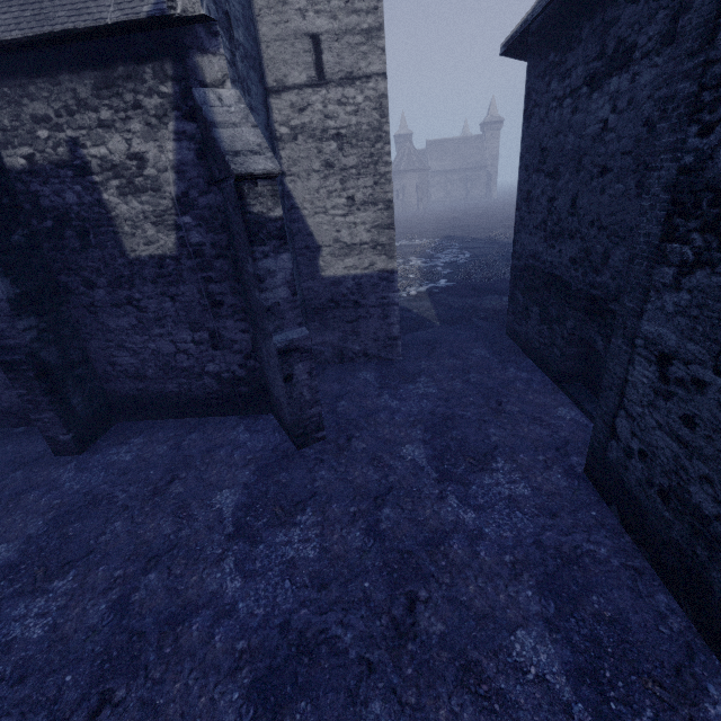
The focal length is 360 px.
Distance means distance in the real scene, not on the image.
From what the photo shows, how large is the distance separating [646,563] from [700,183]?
14.0ft

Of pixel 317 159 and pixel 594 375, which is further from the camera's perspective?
pixel 317 159

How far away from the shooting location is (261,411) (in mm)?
8281

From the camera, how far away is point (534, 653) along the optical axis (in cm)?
367

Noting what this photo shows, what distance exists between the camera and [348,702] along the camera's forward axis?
346 cm

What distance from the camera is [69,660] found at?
159 inches

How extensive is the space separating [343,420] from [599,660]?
5.29 meters

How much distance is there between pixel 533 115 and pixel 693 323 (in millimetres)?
7031

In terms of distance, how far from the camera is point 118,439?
7.93m

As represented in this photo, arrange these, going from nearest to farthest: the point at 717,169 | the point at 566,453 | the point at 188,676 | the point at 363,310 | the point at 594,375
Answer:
1. the point at 717,169
2. the point at 188,676
3. the point at 566,453
4. the point at 594,375
5. the point at 363,310

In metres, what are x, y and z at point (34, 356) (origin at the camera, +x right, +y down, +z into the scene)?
(-6.07, -0.07, 6.71)

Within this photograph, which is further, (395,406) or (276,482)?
(395,406)

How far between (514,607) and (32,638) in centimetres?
567

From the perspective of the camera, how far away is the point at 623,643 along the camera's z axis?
3.68 meters

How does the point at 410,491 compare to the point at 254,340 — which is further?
the point at 254,340

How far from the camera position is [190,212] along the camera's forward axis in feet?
21.3

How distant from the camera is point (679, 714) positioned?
3.17 meters

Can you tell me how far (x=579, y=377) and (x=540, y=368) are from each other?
3.81 feet

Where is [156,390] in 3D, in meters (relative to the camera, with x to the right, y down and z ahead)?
(-4.64, 0.68, 8.18)

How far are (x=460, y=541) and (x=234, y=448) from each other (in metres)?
4.58

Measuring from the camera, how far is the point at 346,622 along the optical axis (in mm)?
4113

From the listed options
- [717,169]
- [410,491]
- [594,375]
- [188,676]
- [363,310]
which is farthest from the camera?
[363,310]

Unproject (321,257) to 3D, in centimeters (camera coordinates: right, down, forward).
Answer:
(-98, -260, 910)
